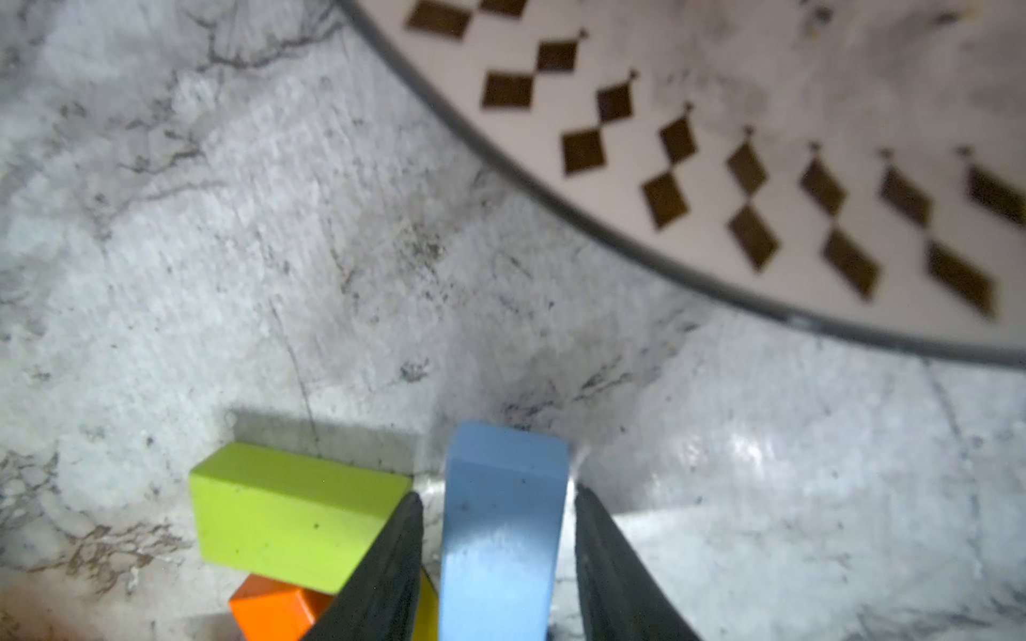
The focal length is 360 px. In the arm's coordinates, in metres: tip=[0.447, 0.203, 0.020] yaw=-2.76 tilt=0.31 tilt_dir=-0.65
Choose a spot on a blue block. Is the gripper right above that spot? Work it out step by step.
Blue block: pixel (505, 461)
Where the gripper would land: (502, 515)
Gap right in the picture ≈ 0.002 m
Gap up in the picture ≈ 0.022 m
Picture right, in the arm's axes = (cos(yaw), sin(yaw)) = (cos(-2.76), sin(-2.76)) = (-0.928, -0.372)
Picture up, in the arm's axes = (-sin(yaw), cos(yaw)) = (0.372, -0.928)
Move = gap right × picture right + gap up × picture up = 0.002 × (-0.928, -0.372) + 0.022 × (0.372, -0.928) = (0.006, -0.021) m
New position = tip + move = (0.447, 0.203) + (0.006, -0.021) = (0.453, 0.182) m
Length of the move = √(0.006² + (-0.021)²) = 0.022 m
Lined up (within 0.02 m)? 0.022 ≥ 0.02, so no
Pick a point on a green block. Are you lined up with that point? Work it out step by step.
Green block: pixel (289, 510)
Where the gripper would land: (502, 515)
Gap right in the picture ≈ -0.056 m
Gap up in the picture ≈ 0.001 m
Picture right, in the arm's axes = (cos(yaw), sin(yaw)) = (cos(-2.76), sin(-2.76)) = (-0.928, -0.372)
Picture up, in the arm's axes = (-sin(yaw), cos(yaw)) = (0.372, -0.928)
Move = gap right × picture right + gap up × picture up = -0.056 × (-0.928, -0.372) + 0.001 × (0.372, -0.928) = (0.052, 0.020) m
New position = tip + move = (0.447, 0.203) + (0.052, 0.020) = (0.499, 0.223) m
Length of the move = √(0.052² + 0.020²) = 0.056 m
Lined up (within 0.02 m)? 0.056 ≥ 0.02, so no
